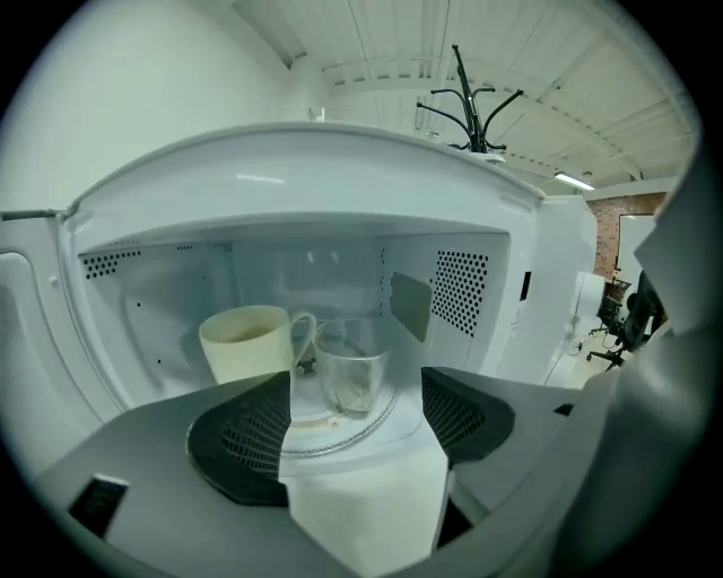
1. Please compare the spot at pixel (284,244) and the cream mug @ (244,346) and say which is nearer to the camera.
the cream mug @ (244,346)
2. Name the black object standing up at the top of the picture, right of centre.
A coat rack
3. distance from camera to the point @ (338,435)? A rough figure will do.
roughly 121 millimetres
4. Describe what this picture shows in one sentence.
A gripper with two dark-padded fingers reaches toward an open white microwave that holds a cream mug and a clear glass, with a coat rack and part of a room visible behind it.
